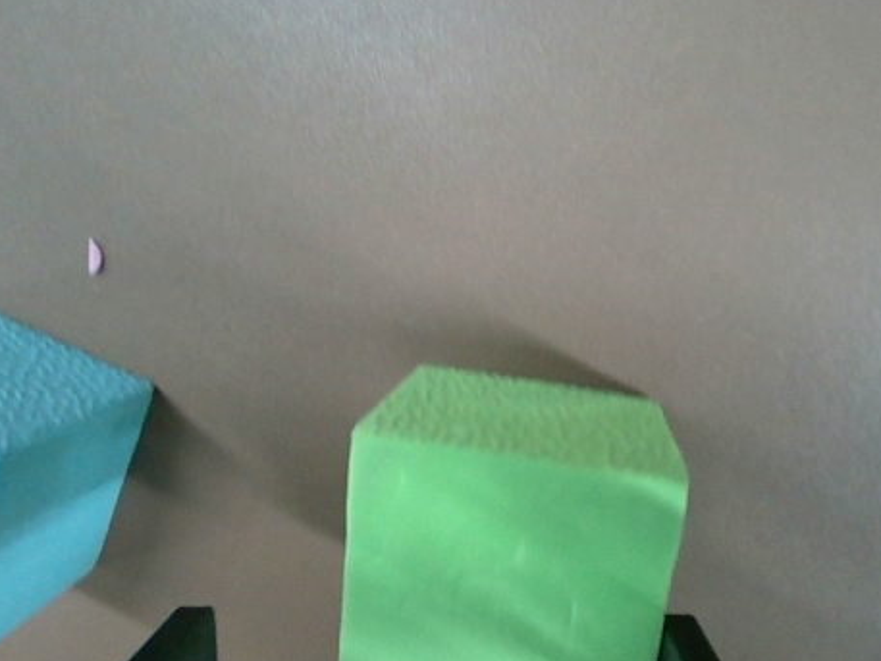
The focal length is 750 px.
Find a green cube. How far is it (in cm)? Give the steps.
Position in the image: (513, 563)
Edges: (346, 528), (670, 588)
Size in the image = √((670 - 346)² + (588 - 528)²) = 330 px
Actual size ≈ 5.9 cm
Depth = focal length · actual size / size in the image = 750 · 5.9 / 330 = 13.4 cm
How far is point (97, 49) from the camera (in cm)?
18.2
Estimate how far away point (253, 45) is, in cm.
17.8
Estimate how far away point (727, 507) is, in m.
0.192
